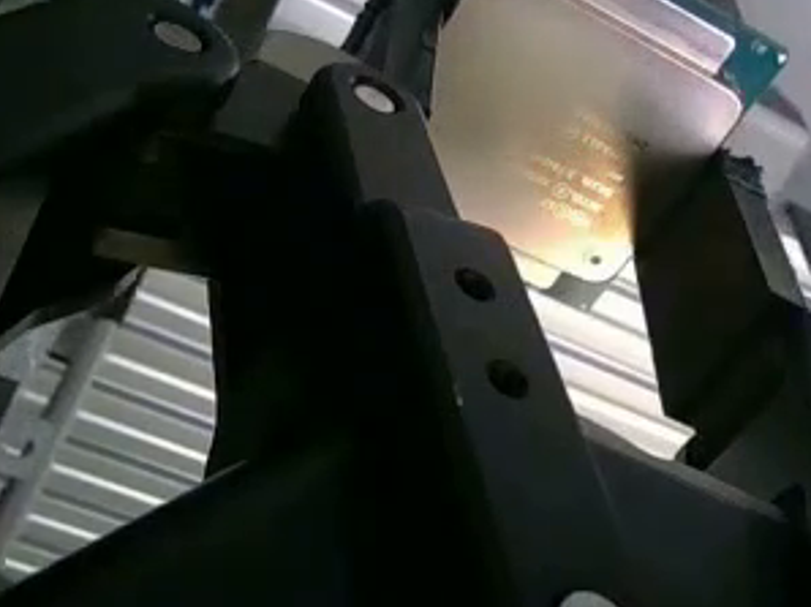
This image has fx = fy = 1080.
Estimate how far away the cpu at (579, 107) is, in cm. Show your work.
Physical span ≈ 3.6 cm
Endpoints: (440, 28), (668, 159)
Apparent span = √((668 − 440)² + (159 − 28)²) = 263 px
Depth = focal length × physical span / apparent span = 1080 × 3.6 / 263 = 14.8 cm
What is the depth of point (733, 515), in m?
0.087
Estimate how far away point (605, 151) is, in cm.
14.6
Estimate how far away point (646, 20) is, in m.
0.137
